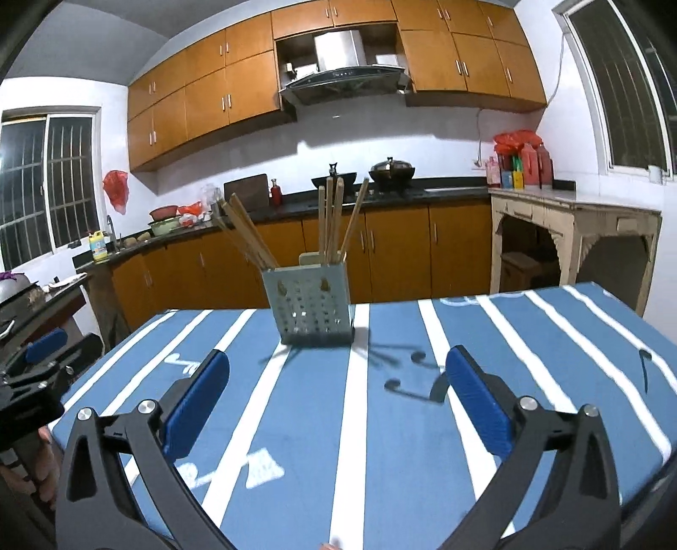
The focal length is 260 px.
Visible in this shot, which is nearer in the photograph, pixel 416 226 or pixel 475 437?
pixel 475 437

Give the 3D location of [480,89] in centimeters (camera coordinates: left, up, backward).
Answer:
(-98.1, 128.6, -126.4)

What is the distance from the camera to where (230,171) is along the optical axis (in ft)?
6.716

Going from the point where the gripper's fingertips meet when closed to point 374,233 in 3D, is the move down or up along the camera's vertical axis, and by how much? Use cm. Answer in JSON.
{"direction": "up", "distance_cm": 28.2}

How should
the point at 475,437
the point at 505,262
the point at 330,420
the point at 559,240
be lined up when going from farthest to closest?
the point at 505,262
the point at 559,240
the point at 330,420
the point at 475,437

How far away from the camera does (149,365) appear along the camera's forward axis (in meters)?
0.394

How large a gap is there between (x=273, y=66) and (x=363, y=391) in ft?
6.591

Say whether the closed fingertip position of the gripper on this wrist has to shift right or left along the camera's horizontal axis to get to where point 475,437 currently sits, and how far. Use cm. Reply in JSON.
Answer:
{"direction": "right", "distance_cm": 14.7}

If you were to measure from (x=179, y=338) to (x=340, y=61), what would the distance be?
6.228ft

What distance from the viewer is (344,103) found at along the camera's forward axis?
5.774 ft

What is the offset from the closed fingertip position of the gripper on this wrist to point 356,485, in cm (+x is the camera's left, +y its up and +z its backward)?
(-1.6, -16.5, -6.0)

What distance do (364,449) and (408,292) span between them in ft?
4.835

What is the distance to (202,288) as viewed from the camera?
181.3 centimetres

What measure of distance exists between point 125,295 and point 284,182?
1501 millimetres

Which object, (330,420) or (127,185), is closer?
(330,420)

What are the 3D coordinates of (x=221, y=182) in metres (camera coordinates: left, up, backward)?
(1.054, 0.829, -2.089)

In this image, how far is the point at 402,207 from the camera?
1446 mm

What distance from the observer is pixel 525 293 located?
1.598 feet

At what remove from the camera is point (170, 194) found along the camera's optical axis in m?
2.180

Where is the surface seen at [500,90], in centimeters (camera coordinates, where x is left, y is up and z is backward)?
(-115.3, 131.0, -123.5)

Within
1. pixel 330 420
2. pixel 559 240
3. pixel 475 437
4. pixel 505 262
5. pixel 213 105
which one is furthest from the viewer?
pixel 213 105

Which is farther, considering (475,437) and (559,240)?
(559,240)

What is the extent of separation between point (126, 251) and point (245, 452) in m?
1.874

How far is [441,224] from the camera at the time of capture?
4.750 ft

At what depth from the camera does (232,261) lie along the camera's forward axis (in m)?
1.694

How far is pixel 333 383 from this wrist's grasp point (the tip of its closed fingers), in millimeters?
241

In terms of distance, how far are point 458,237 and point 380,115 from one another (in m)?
1.144
